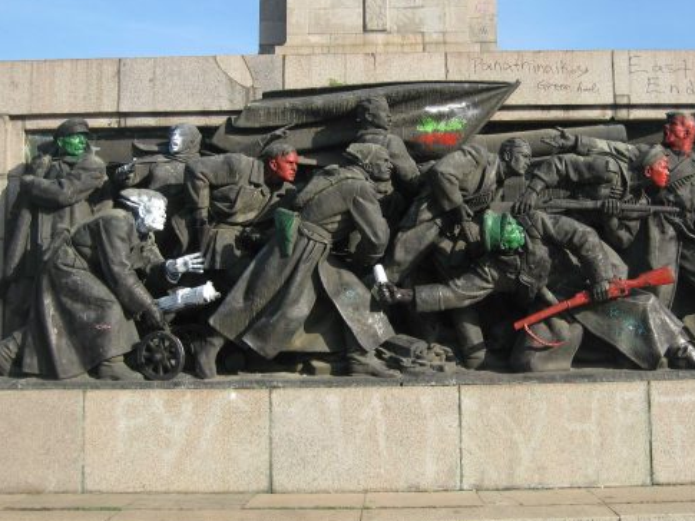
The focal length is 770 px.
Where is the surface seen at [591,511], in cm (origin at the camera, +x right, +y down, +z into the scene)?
(196, 202, 611)

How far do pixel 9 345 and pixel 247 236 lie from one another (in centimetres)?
257

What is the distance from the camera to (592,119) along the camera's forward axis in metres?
8.68

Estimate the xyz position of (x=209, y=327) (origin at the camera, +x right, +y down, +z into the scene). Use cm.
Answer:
(-136, 66, 777)

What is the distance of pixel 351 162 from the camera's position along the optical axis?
25.8 ft

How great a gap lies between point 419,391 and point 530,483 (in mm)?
1295

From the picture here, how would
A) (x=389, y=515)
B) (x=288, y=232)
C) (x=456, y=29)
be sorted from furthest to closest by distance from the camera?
(x=456, y=29)
(x=288, y=232)
(x=389, y=515)

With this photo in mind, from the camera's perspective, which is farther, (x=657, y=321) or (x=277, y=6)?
(x=277, y=6)

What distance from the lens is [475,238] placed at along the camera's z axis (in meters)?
7.56

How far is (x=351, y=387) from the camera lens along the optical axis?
7190 millimetres

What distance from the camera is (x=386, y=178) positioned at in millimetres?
7835

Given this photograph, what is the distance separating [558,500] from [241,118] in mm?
5131

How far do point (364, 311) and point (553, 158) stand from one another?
8.53 feet

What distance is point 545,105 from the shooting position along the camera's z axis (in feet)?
28.5

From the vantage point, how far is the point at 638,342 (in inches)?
291

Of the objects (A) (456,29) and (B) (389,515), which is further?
(A) (456,29)

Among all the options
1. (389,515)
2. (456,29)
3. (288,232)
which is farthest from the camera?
(456,29)

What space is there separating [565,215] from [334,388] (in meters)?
3.00

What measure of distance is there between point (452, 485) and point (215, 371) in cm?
254

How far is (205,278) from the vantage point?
8065mm

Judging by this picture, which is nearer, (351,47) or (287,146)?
(287,146)

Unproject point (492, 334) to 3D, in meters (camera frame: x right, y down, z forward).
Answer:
(1.50, 0.76, 7.92)

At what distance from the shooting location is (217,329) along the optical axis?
297 inches
